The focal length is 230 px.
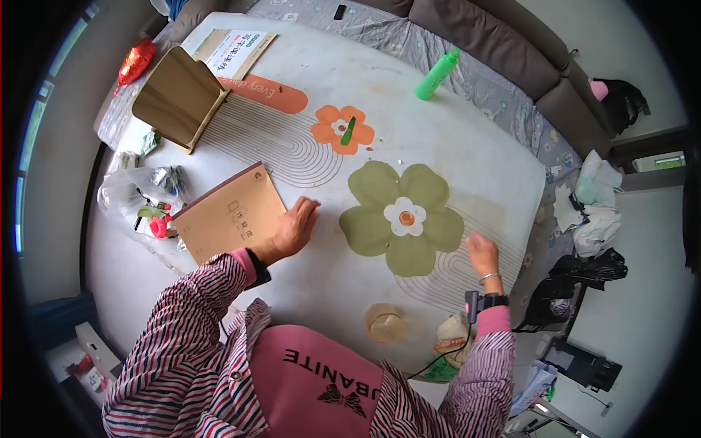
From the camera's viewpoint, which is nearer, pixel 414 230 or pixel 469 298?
pixel 469 298

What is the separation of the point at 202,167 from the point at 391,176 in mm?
468

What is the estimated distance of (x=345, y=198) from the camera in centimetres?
49.5

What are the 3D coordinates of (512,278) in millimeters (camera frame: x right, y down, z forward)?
(484, 190, 570)

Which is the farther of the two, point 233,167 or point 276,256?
point 233,167

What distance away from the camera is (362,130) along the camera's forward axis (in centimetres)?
50.1

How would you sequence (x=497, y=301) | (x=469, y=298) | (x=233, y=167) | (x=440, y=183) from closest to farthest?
(x=497, y=301), (x=469, y=298), (x=233, y=167), (x=440, y=183)

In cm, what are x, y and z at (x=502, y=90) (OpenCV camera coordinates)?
(81.1, -72.5, 92.5)

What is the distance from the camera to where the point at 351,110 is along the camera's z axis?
499mm

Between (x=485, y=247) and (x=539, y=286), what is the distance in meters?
0.966

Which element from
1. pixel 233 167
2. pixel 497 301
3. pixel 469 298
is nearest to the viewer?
pixel 497 301

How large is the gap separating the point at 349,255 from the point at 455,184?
0.314 m

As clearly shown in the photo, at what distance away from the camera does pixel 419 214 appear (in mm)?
521

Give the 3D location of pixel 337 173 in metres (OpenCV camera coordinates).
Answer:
(-0.049, -0.100, 0.495)

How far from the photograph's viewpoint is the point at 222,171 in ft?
1.498

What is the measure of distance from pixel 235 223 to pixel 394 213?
0.365m

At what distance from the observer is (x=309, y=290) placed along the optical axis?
0.478m

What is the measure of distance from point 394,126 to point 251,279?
0.462 meters

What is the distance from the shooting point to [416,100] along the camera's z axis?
51.8 centimetres

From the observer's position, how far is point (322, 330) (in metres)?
0.476

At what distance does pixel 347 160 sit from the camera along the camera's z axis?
19.65 inches

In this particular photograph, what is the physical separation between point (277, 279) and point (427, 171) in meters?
0.431

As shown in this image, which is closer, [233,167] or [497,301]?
[497,301]
